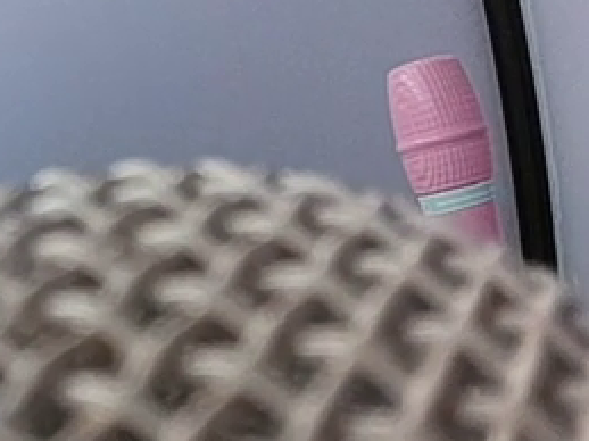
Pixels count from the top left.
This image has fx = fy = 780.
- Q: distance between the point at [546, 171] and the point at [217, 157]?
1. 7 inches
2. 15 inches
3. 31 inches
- 2.
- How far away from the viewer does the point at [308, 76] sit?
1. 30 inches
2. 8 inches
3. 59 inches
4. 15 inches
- 1.
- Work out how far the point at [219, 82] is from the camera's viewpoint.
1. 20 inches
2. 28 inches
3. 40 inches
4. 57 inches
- 2.
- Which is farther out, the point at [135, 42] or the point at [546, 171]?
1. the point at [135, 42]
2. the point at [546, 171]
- 2.
